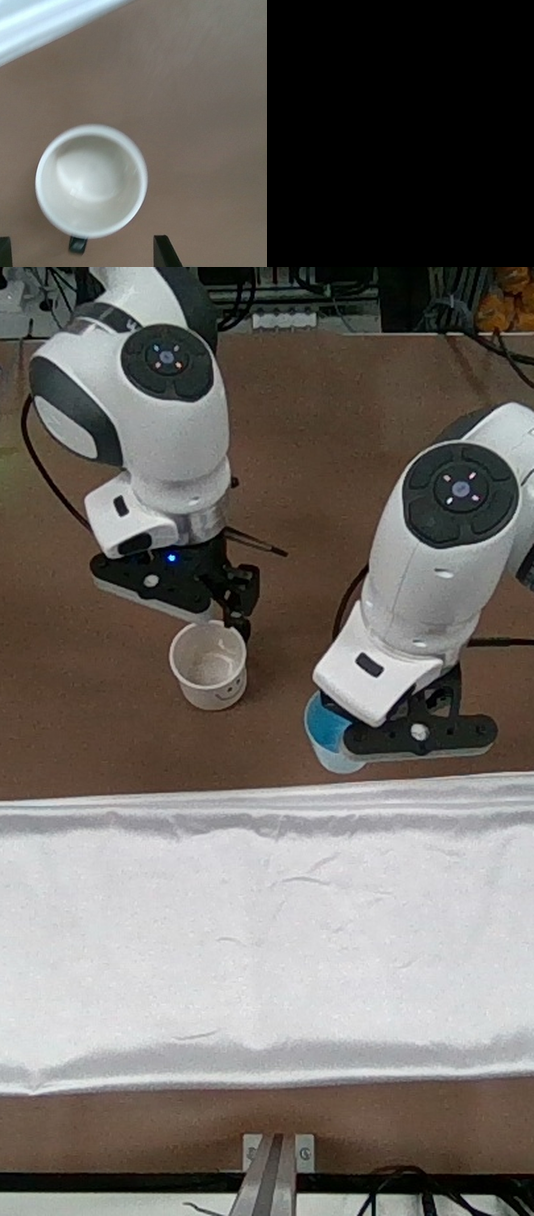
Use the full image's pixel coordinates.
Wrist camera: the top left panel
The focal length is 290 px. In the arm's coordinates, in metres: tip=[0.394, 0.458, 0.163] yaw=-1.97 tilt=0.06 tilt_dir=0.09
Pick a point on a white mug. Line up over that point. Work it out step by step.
White mug: pixel (91, 181)
Where the gripper would land: (94, 186)
Error right in the picture ≈ -0.003 m
Error up in the picture ≈ 0.004 m
Picture right, in the arm's axes = (cos(yaw), sin(yaw)) = (cos(-1.97), sin(-1.97)) = (-0.389, -0.921)
Picture up, in the arm's axes = (-sin(yaw), cos(yaw)) = (0.921, -0.389)
Move = error right × picture right + error up × picture up = -0.003 × (-0.389, -0.921) + 0.004 × (0.921, -0.389) = (0.005, 0.001) m
Goal = tip + move = (0.394, 0.458) + (0.005, 0.001) = (0.399, 0.459) m
Distance to move = √(0.005² + 0.001²) = 0.005 m
Lined up to begin with (within 0.02 m)? 0.005 < 0.02, so yes
